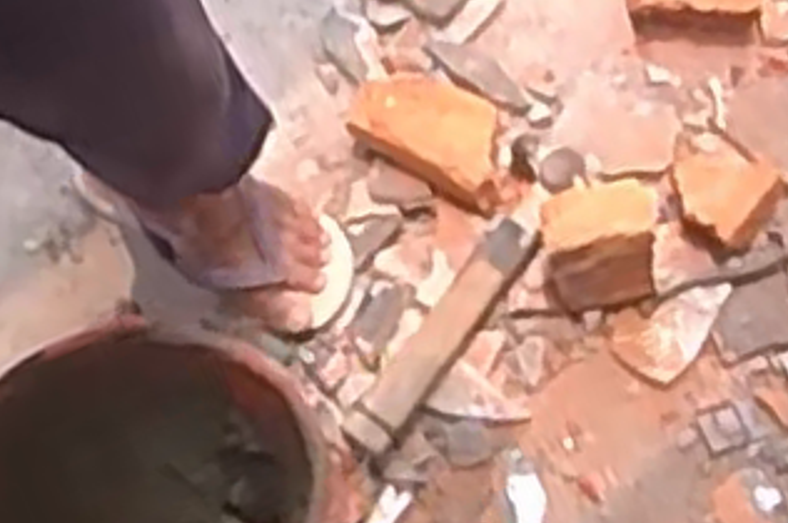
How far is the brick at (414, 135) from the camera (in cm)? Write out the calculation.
Edges: (347, 108), (498, 199)
True span ≈ 14.5 cm
Span in the image = √((498 - 347)² + (199 - 108)²) = 176 px
Focal length ≈ 1490 px
Depth = focal length × true span / span in the image = 1490 × 14.5 / 176 = 122.8 cm
